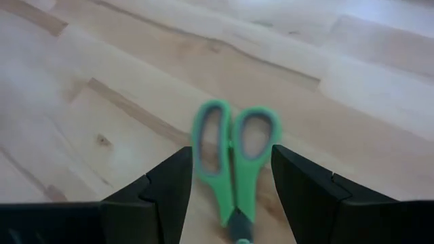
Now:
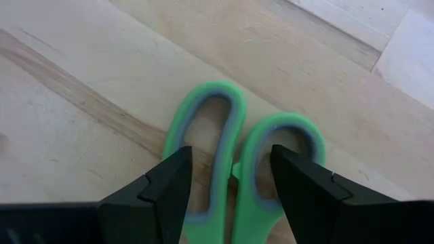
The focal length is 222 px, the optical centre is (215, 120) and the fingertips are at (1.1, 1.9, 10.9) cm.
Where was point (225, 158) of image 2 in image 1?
[224, 141]
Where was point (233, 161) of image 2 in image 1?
[228, 140]
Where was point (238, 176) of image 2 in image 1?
[232, 146]
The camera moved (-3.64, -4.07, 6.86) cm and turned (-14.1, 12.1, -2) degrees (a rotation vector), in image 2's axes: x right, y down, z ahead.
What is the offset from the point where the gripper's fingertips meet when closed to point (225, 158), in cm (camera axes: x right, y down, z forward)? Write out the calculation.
Match in image 1: (224, 141)
Lens distortion: small
Corrected for the turn = (224, 141) rotated by (14.1, -12.1, 2) degrees = (177, 85)
Parallax in y = 85 - 158 = -73 px
Pixels from centre = 85 - 120 = -35 px
Depth = (focal length · move down - pixels from centre · move ahead) / parallax = (222 · (-4.07) - (-35) · 6.86) / (-73) = (-903.54 - (-240.1)) / (-73) = -663.44 / (-73) = 9.1 cm
Right of the camera = (x - centre x) · depth / focal length = (225 - 215) · 9.1 / 222 = 0.4 cm
Down from the camera = (y - centre y) · depth / focal length = (158 - 120) · 9.1 / 222 = 1.6 cm
From the fingertips = (right, down, depth) - fingertips = (0.4, 1.6, 9.1) - (1.1, 1.9, 10.9) = (-0.7, -0.3, -1.8) cm
Between the fingers? yes
